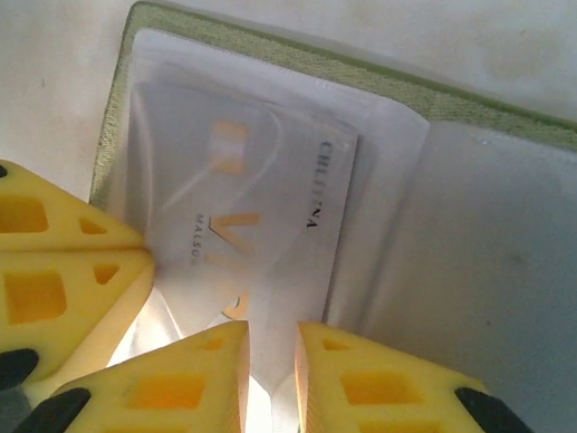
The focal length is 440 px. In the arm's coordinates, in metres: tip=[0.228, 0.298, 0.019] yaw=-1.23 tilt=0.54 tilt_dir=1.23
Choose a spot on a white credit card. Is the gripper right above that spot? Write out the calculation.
White credit card: at (273, 208)
Going straight down, the gripper lands at: (281, 337)
Gap right in the image: about -0.001 m
Gap up in the image: about 0.029 m
Image right, in the arm's axes = (cos(yaw), sin(yaw)) = (cos(-1.23), sin(-1.23)) = (0.334, -0.942)
Image up, in the arm's axes = (-sin(yaw), cos(yaw)) = (0.942, 0.334)
Move = gap right * image right + gap up * image up = -0.001 * (0.334, -0.942) + 0.029 * (0.942, 0.334) = (0.027, 0.011) m
Goal = tip + move = (0.228, 0.298) + (0.027, 0.011) = (0.255, 0.309) m
Length of the move = sqrt(0.027^2 + 0.011^2) = 0.029 m
Lined up (within 0.02 m)? 0.029 >= 0.02, so no
